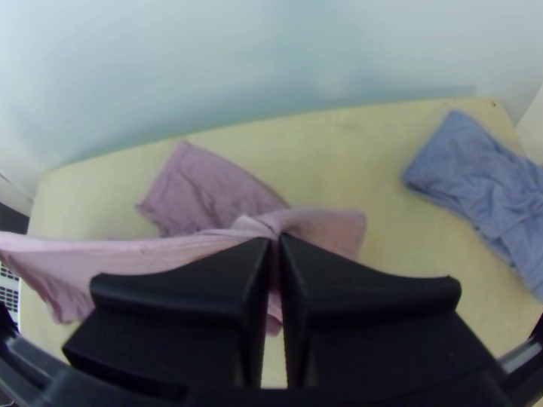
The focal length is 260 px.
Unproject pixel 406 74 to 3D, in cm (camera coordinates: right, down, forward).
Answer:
(24.1, -22.2, 37.2)

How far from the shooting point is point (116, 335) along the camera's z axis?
0.113ft

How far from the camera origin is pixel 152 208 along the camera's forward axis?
411mm

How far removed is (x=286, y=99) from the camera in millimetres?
431

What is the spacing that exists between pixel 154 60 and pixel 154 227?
0.883ft

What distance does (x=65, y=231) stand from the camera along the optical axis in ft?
1.510

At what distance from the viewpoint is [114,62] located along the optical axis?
1.049 feet

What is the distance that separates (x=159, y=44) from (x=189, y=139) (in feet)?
0.602

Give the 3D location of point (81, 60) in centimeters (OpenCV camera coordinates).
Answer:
(-32.6, -22.7, 29.7)

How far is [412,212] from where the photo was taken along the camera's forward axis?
30.4 centimetres

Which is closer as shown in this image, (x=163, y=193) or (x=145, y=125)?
(x=163, y=193)

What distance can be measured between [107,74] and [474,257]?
627 millimetres

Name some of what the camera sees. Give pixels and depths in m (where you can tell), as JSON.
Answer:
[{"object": "bunched t-shirt", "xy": [119, 252]}, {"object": "blue cloth", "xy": [492, 196], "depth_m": 0.236}]

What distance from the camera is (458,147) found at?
266 millimetres

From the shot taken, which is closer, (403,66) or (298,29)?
(298,29)

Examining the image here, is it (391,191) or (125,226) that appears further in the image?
(125,226)

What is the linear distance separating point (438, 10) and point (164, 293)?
449mm

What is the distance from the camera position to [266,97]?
0.424 meters
